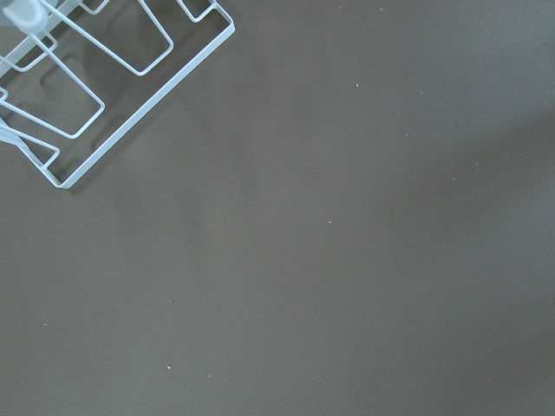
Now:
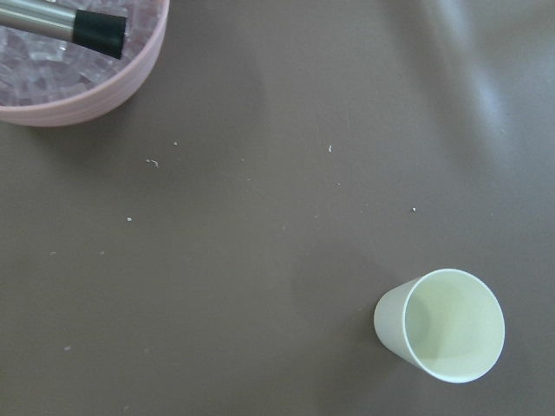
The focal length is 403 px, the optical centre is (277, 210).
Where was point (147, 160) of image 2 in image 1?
out of view
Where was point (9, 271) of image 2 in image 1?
[304, 21]
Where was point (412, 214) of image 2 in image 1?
out of view
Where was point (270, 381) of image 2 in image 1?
[525, 129]
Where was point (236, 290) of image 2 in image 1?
[497, 49]
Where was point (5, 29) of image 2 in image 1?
out of view
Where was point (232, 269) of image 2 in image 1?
[495, 31]
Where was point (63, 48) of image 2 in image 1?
out of view
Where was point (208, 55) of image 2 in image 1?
out of view
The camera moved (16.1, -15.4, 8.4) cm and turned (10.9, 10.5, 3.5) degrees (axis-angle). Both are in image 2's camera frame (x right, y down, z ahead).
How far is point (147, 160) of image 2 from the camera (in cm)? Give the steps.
Match in image 1: out of view, so can't triangulate
Estimated depth ≈ 36.4 cm
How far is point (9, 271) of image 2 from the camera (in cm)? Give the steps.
Match in image 1: (304, 21)
Lens distortion: small
Corrected for the turn = (304, 21) rotated by (-10.9, -10.5, -3.5) degrees = (222, 108)
Shift in x = 222 - 9 = 213 px
Pixels from centre = 222 - 277 = -55 px
Depth = (focal length * move right - pixels from centre * move ahead) / shift = (403 * 16.1 - (-55) * 8.4) / 213 = (6488.3 - (-462)) / 213 = 6950.3 / 213 = 32.6 cm
